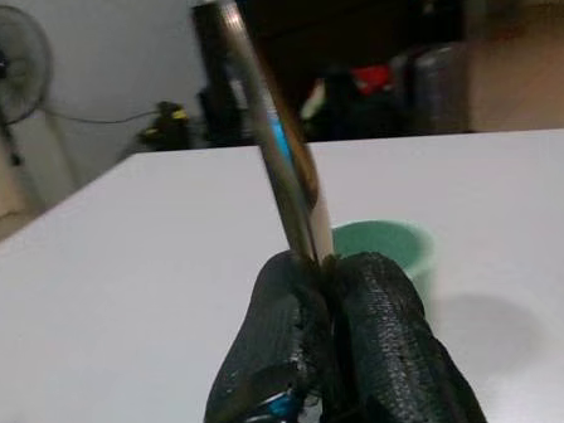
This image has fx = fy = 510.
does the spot at (385, 296) sit closer to the lens than the spot at (511, 304) does
=> yes
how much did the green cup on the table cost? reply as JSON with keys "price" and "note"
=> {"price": null, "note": "can't tell the price from a photo"}
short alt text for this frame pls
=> Gripper holding a long shiny utensil by a green cup
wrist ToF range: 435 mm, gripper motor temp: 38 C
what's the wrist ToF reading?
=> 435 mm
Need the closer of the spot at (117, 176) and the spot at (360, 285) to the camera.
=> The spot at (360, 285), by the look of it.
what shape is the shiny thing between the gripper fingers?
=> long and thin
